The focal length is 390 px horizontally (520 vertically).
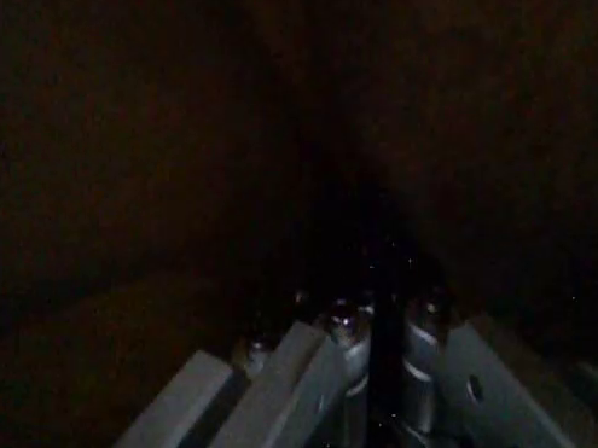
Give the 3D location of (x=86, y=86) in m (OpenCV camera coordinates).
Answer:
(-0.055, -0.027, 0.102)

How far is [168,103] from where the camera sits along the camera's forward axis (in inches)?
4.32

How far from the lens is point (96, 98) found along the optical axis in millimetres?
103

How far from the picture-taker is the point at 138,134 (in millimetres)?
109

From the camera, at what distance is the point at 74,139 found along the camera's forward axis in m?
0.105

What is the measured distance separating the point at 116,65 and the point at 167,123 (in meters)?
0.017

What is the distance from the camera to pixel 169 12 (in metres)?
0.104

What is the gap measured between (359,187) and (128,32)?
78mm

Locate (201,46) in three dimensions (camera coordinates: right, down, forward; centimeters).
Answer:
(-2.7, -3.7, 10.9)

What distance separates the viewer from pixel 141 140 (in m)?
0.110

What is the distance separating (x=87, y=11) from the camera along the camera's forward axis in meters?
0.099

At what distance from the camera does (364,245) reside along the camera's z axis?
115 mm

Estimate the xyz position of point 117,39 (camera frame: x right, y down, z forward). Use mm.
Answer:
(-47, -36, 102)

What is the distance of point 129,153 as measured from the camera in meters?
0.110
